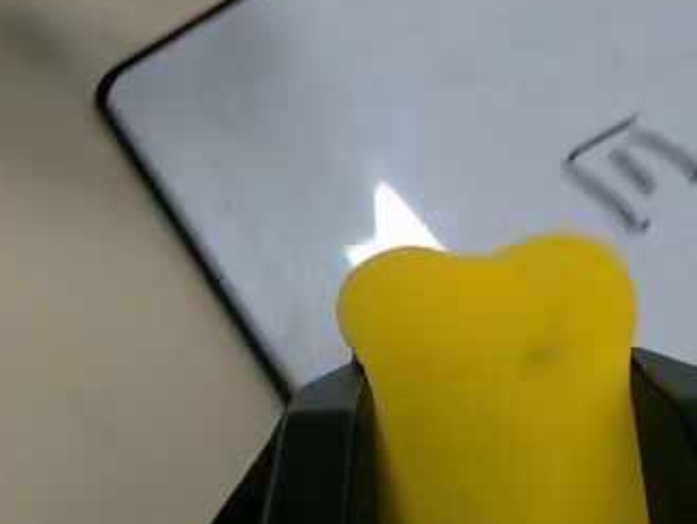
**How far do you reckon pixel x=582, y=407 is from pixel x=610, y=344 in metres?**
0.009 meters

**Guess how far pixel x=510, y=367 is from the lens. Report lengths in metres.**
0.092 meters

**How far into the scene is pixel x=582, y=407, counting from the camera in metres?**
0.088 meters

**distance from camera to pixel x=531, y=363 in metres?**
0.092 meters

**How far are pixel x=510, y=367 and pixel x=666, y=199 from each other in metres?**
0.091 meters

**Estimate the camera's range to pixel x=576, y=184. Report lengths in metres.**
0.173 meters

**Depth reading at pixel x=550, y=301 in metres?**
0.096 meters

